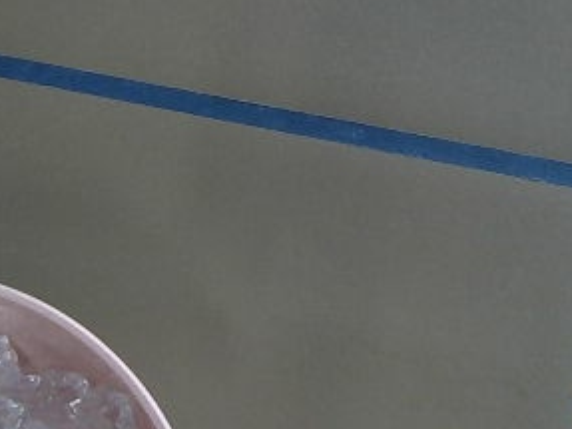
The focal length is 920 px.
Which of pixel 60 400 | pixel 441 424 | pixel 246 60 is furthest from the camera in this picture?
pixel 246 60

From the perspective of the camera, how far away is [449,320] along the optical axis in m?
0.38

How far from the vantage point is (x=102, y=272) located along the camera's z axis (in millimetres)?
393

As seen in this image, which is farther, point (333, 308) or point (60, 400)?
point (333, 308)

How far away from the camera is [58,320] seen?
0.30 metres

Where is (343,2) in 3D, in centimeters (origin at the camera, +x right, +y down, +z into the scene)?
(2.6, -9.3, 40.6)

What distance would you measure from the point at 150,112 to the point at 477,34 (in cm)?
14.7

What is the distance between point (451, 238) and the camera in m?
0.39

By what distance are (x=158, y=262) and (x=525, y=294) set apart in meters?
0.15

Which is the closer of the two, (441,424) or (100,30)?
(441,424)

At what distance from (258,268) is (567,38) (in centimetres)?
16.7

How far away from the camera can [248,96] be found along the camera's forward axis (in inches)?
15.81

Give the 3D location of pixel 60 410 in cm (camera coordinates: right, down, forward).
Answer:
(-8.4, 7.3, 34.7)

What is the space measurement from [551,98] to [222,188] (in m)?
0.15

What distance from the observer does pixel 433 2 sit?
40.3 centimetres

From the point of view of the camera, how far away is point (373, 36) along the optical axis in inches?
15.85

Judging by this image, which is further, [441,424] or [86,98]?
[86,98]

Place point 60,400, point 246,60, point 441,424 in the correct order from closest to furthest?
point 60,400 < point 441,424 < point 246,60

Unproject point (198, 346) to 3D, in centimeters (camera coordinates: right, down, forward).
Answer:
(-3.7, 5.5, 38.6)

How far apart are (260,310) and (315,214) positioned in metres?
0.05

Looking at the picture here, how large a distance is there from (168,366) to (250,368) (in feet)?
0.11

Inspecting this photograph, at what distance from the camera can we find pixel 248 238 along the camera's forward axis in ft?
1.29

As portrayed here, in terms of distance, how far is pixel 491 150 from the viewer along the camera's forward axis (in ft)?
1.28
